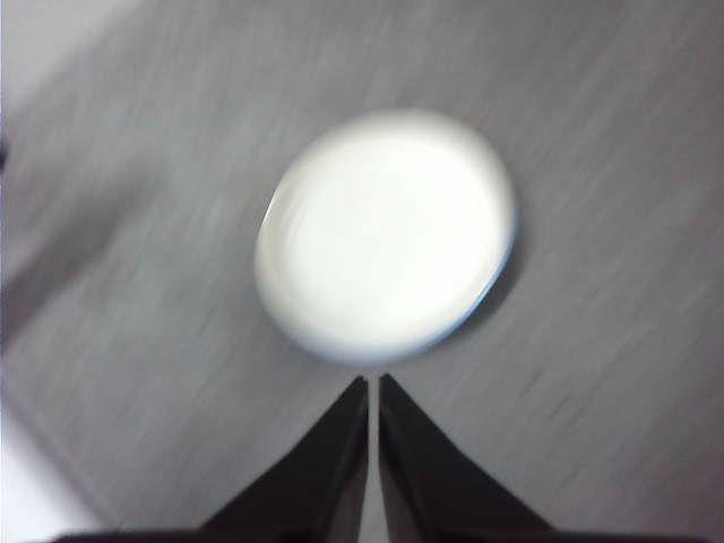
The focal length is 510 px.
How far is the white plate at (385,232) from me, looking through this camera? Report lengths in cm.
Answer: Approximately 45.0 cm.
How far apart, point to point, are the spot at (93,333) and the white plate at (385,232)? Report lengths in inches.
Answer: Approximately 11.2 in.
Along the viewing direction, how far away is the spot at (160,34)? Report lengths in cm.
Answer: Approximately 69.7 cm.
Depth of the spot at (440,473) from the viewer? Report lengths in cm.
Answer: Approximately 7.9 cm.
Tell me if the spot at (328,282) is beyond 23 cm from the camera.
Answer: Yes.
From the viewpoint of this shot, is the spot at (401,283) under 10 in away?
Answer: No.
